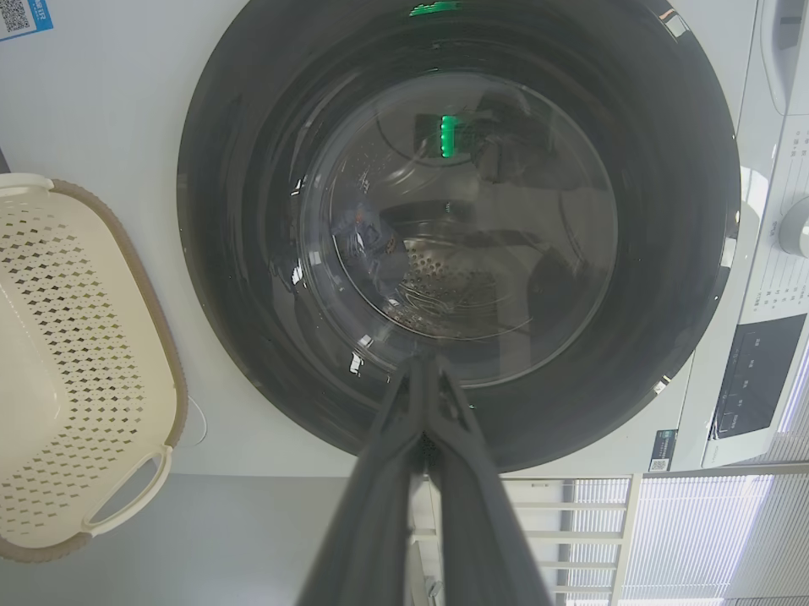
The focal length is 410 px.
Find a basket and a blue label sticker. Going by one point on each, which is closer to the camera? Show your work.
Basket: at (43, 400), depth ≈ 41.6 cm
Blue label sticker: at (20, 19), depth ≈ 32.3 cm
Comparison: 32.3 < 41.6
Closer to the camera: blue label sticker
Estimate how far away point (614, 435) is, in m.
0.442
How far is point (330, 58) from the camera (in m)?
0.297
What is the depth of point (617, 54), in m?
0.277
